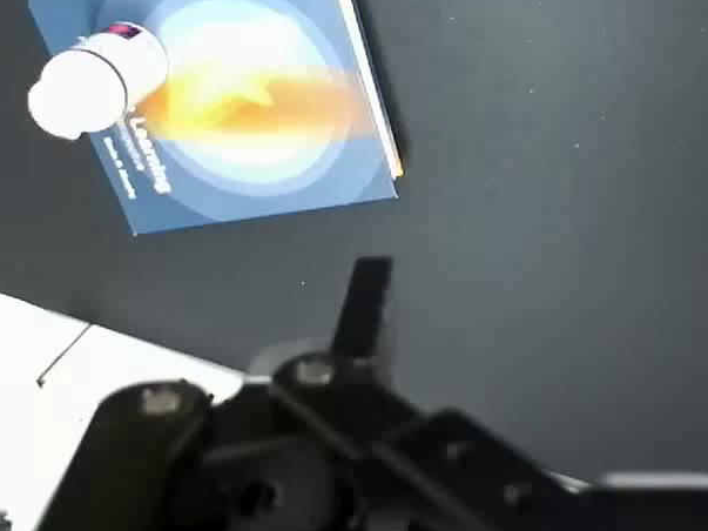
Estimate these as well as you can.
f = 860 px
What's the depth to the bottle located at (x=98, y=79)? Report lengths in m. Return JSON.
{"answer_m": 0.573}

Tell me the width of the bottle located at (x=98, y=79) in the real world. Report lengths in m. Return JSON.
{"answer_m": 0.057}

What size is the bottle located at (x=98, y=79) along its longest edge? Report lengths in m. Return JSON.
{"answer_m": 0.105}

